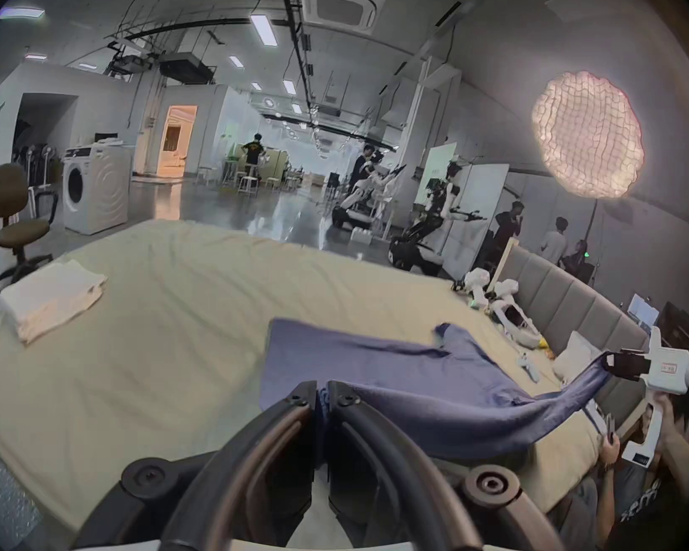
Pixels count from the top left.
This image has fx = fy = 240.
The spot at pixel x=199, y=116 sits 16 ft from the camera.
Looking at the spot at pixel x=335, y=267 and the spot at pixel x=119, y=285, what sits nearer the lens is the spot at pixel x=119, y=285.
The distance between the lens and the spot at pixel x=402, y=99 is 19 ft.
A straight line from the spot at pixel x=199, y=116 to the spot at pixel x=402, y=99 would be 20 ft long.
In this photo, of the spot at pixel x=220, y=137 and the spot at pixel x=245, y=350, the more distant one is the spot at pixel x=220, y=137.
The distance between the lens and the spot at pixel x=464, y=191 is 11 ft.
